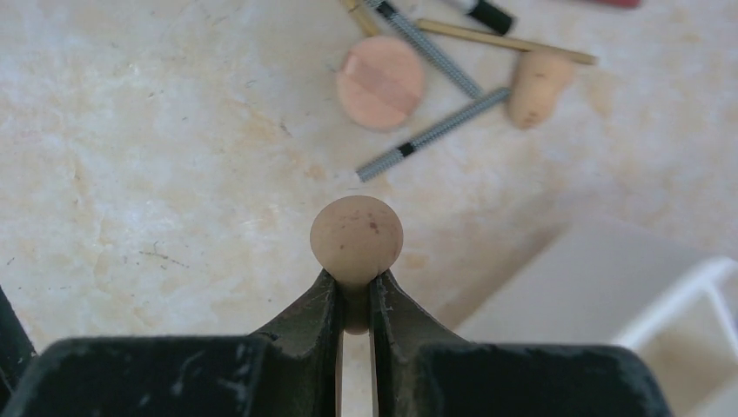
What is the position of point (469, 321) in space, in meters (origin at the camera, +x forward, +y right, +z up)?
(0.251, 0.067, -0.074)

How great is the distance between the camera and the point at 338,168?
0.271m

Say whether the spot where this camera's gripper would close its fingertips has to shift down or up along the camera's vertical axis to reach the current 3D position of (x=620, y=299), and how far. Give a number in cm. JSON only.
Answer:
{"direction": "down", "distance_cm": 2.6}

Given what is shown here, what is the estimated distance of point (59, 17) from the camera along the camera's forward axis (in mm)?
202

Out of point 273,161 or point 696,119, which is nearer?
point 273,161

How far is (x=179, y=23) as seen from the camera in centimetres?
21.8

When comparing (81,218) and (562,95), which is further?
(562,95)

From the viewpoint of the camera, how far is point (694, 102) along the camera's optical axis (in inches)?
13.46

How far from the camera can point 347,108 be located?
25.0 centimetres

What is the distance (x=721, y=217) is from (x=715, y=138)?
9.8cm

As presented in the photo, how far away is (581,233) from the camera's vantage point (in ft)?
0.801

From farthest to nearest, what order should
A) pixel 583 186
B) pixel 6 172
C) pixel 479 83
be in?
pixel 583 186 → pixel 479 83 → pixel 6 172

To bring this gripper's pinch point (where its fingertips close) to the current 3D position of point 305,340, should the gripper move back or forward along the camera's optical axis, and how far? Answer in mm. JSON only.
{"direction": "back", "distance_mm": 79}

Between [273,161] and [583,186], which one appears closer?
[273,161]

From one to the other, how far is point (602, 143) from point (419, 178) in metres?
0.174

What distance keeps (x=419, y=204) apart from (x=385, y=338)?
0.759ft

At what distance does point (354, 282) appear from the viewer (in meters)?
0.126

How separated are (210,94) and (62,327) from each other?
189 mm

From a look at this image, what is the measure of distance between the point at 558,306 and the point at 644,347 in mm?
109

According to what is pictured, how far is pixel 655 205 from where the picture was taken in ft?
1.216

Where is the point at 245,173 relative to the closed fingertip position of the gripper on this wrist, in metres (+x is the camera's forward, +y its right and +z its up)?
(0.106, -0.080, 0.046)

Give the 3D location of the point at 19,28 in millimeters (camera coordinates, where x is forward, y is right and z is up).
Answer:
(199, -187, 98)

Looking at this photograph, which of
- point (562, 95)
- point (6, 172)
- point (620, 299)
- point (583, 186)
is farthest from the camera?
point (583, 186)

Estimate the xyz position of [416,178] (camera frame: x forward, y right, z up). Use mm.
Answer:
(290, 36, 25)

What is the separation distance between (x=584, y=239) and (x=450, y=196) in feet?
0.333

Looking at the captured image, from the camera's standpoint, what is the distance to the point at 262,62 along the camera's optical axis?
236 millimetres

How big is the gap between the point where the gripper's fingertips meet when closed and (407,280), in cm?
17.6
